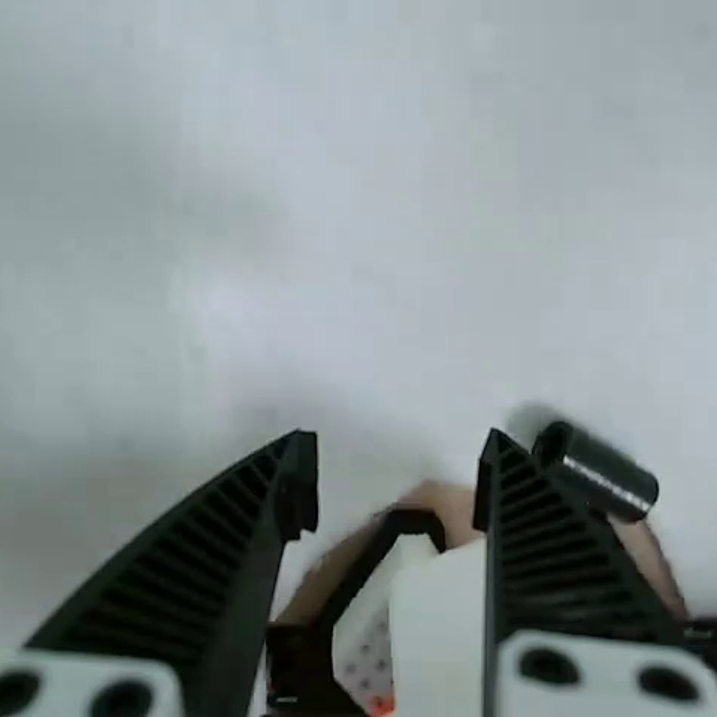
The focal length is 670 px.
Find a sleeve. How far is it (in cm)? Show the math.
Pixel: (596, 466)
Edge pixels: (541, 432), (650, 509)
Size in pixels = √((650 − 541)² + (509 − 432)²) = 133 px
Actual size ≈ 3.6 cm
Distance = focal length × actual size / size in pixels = 670 × 3.6 / 133 = 18.1 cm
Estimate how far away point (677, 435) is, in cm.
20.0
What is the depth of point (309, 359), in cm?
19.3
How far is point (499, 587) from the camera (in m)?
0.09
